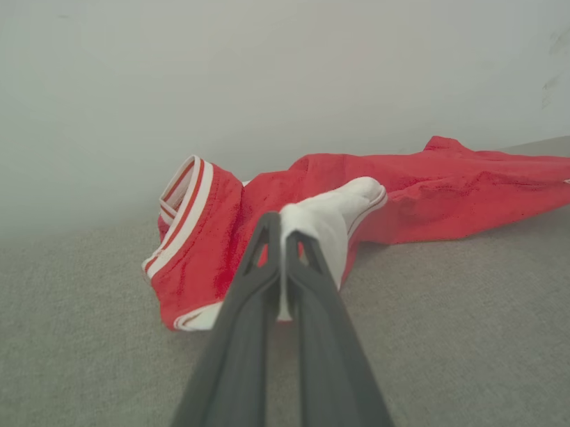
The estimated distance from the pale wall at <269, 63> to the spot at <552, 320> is 42.5 cm.
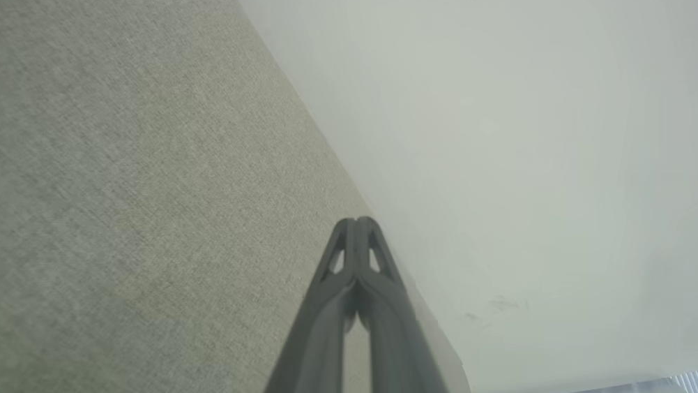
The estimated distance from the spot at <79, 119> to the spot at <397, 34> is 49.8 cm.
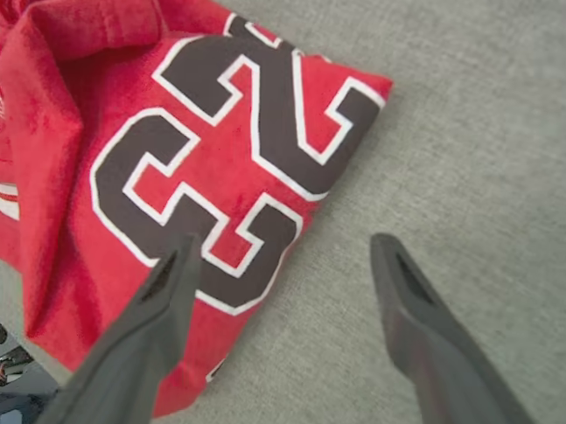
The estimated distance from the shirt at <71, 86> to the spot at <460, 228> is 15.3 cm.
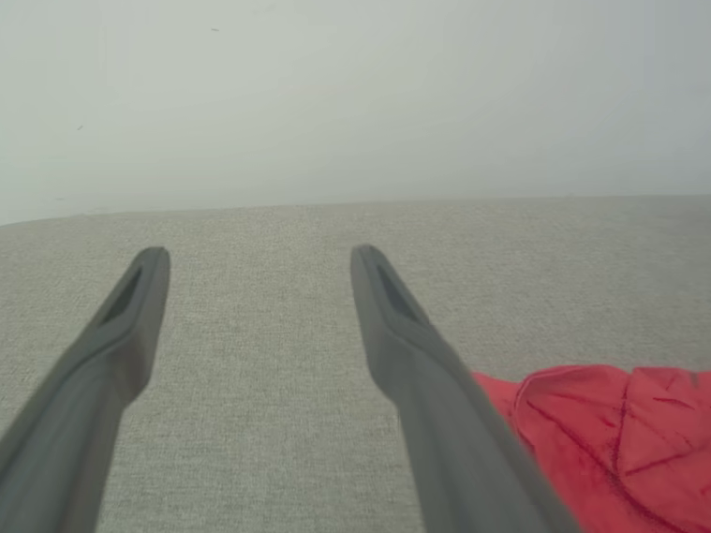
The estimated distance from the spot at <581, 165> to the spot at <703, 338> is 45.8 cm.
